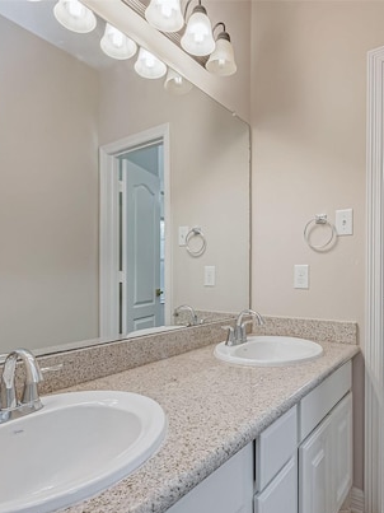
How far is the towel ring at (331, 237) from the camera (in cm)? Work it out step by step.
Edge pixels: (309, 219), (331, 250)
Real size ≈ 18.2 cm
Size in pixels = √((331 − 309)² + (250 − 219)²) = 38 px
Focal length ≈ 340 px
Depth = focal length × real size / size in pixels = 340 × 18.2 / 38 = 162.8 cm
